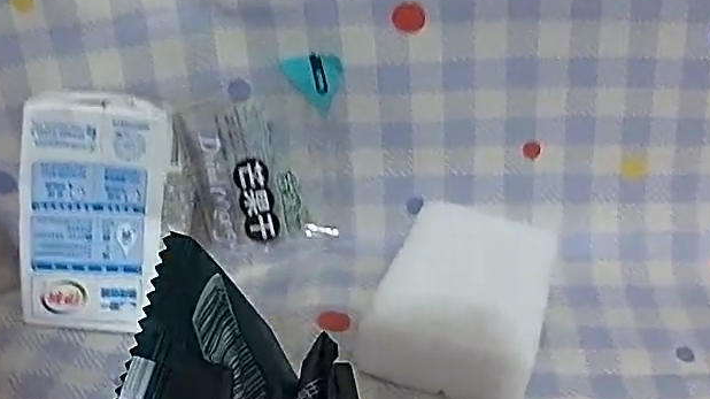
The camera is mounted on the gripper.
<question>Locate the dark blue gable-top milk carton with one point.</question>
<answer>dark blue gable-top milk carton not visible</answer>
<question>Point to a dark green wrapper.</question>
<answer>(209,348)</answer>
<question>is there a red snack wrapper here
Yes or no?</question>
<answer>no</answer>
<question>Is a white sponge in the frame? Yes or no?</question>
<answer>yes</answer>
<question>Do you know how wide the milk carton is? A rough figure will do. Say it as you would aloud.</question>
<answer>seven centimetres</answer>
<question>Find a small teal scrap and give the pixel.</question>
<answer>(309,81)</answer>
